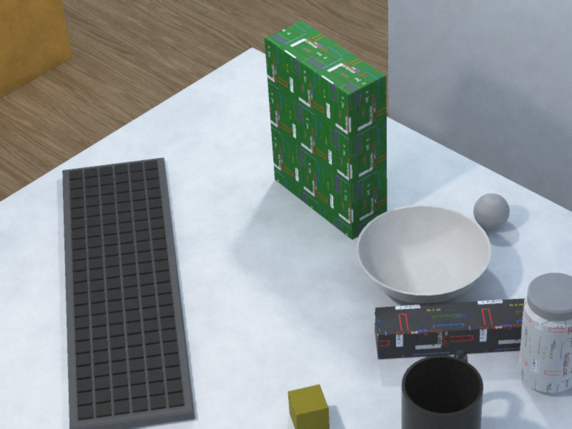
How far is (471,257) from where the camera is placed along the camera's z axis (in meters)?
1.605

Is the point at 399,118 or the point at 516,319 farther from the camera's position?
the point at 399,118

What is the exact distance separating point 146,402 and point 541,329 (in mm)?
415

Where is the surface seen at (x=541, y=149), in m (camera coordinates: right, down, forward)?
(0.388, -0.099, 2.124)

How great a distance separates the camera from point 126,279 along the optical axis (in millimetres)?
1609

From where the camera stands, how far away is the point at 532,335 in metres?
1.423

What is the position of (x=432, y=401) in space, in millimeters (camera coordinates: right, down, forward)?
(150, 191, 1433)

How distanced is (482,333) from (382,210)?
9.46 inches

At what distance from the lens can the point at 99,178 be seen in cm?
175.7

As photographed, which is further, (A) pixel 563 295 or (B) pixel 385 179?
(B) pixel 385 179

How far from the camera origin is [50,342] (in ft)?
5.127

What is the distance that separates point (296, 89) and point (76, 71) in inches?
81.36

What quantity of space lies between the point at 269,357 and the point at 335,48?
0.359 meters

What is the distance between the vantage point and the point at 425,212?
5.374 ft

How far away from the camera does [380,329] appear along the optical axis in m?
1.499

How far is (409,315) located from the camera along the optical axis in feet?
4.964

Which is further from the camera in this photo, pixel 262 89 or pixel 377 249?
pixel 262 89

